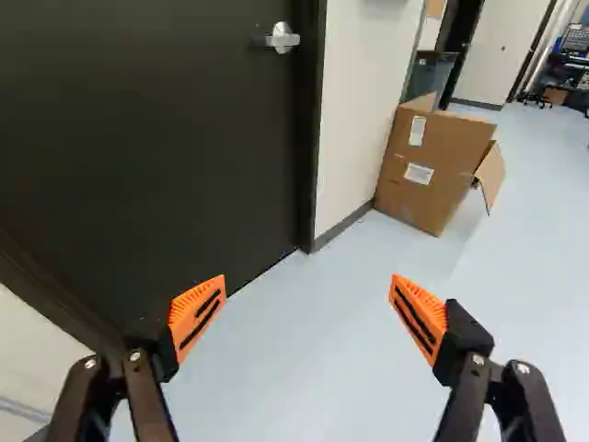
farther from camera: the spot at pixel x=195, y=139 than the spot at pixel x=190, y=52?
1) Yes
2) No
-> 1
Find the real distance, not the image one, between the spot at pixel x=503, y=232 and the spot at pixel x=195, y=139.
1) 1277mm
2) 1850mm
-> 2
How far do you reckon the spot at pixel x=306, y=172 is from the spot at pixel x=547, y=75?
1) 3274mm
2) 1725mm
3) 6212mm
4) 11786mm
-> 3
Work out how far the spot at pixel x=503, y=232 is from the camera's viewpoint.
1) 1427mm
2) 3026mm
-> 1
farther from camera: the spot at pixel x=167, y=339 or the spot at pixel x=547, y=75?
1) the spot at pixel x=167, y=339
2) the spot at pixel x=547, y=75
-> 2
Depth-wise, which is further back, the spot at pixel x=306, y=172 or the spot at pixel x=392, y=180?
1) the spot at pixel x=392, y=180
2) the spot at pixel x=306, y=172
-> 1
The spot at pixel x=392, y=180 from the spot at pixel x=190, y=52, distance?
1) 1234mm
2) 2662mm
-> 1
